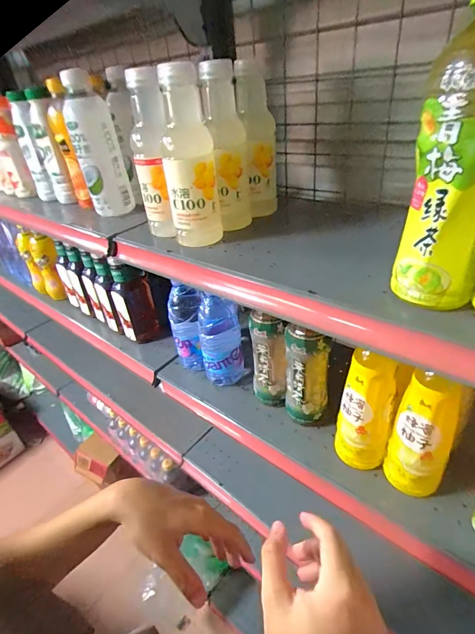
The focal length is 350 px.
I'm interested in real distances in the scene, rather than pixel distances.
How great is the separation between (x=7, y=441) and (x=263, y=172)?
206.1 cm

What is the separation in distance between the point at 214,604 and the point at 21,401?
1.648m

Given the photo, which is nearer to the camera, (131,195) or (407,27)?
(407,27)

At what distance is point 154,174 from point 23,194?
0.538m

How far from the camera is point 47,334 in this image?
1.636 m

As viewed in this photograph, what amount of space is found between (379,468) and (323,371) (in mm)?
151

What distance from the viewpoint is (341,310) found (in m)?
0.317

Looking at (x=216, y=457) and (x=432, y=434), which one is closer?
(x=432, y=434)

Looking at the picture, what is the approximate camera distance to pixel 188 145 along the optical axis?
1.374 ft

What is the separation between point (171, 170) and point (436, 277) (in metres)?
0.311

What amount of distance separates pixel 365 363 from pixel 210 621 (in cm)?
140.6

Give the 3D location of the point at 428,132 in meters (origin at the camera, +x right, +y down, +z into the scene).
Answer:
(0.134, -0.130, 0.247)

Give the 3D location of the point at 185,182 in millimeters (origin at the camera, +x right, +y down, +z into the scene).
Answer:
(-64, -165, 431)

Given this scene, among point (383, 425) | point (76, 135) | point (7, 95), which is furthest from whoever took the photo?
point (7, 95)

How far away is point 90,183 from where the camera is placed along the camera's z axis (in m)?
0.596

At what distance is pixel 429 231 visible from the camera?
10.76 inches

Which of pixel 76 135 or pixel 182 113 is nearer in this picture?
pixel 182 113

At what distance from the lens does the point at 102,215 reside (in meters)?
0.625

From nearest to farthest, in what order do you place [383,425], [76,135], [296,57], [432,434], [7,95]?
[432,434] → [383,425] → [76,135] → [296,57] → [7,95]

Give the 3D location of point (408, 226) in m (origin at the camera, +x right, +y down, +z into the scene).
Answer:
(0.141, -0.075, 0.290)

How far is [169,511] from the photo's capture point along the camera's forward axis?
374 millimetres

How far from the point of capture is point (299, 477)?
19.93 inches

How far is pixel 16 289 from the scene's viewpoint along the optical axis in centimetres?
110.8
